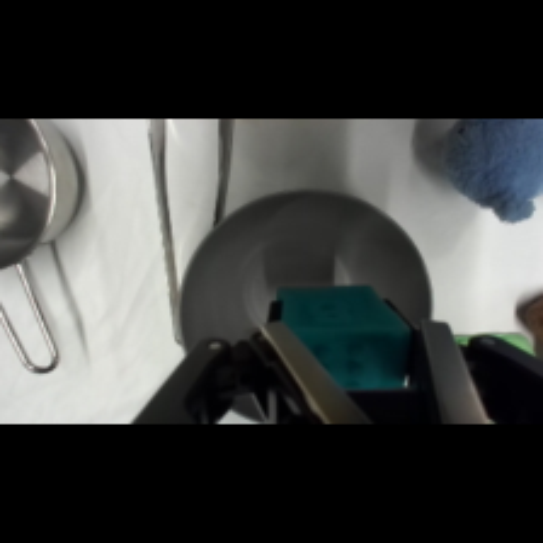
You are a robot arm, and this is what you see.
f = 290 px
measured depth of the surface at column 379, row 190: 24.1 cm
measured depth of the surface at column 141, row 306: 25.9 cm
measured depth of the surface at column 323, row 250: 24.7 cm
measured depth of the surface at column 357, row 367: 12.1 cm
